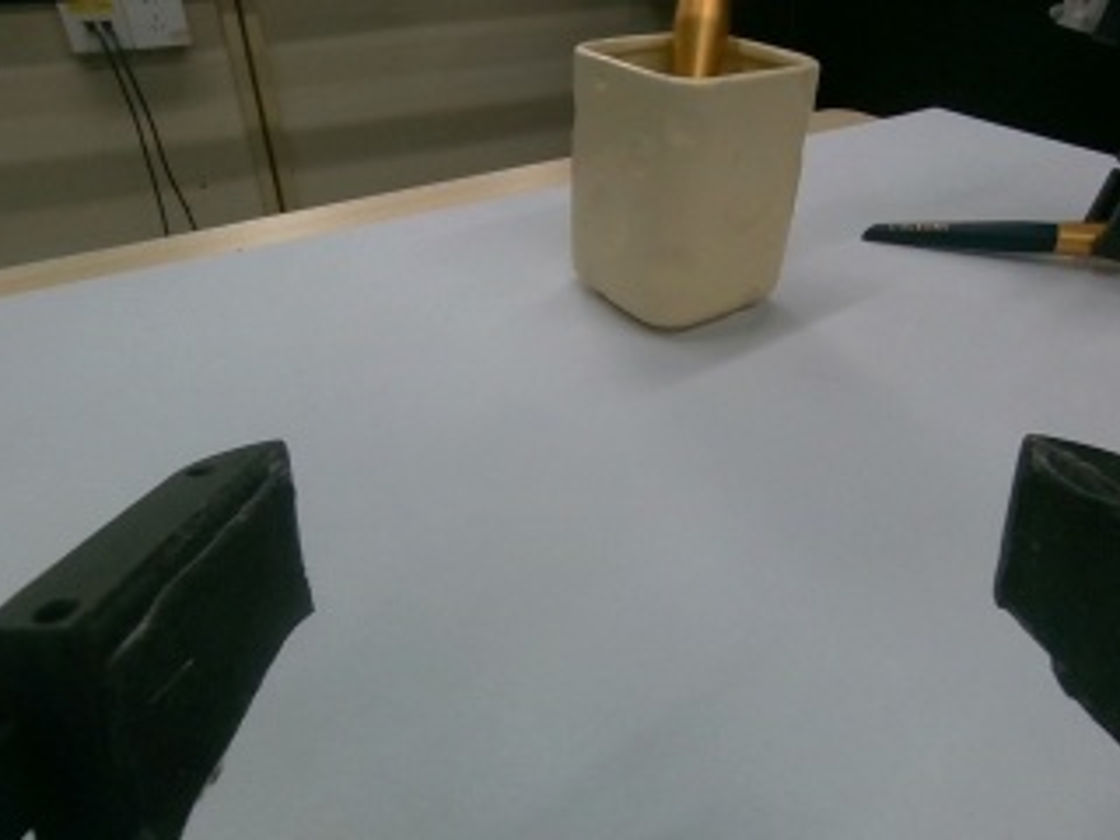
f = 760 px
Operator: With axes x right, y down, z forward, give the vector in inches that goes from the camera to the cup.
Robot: (1.7, -4.1, 11.2)
